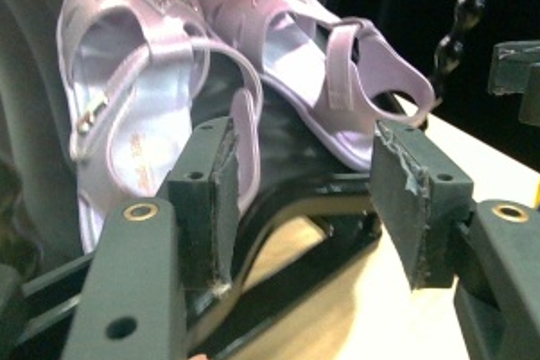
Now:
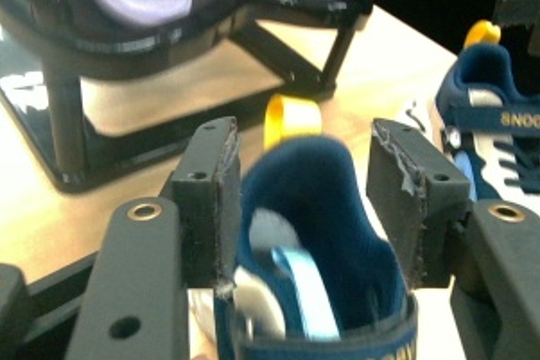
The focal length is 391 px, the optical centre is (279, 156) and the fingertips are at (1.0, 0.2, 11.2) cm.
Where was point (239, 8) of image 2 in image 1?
[278, 211]
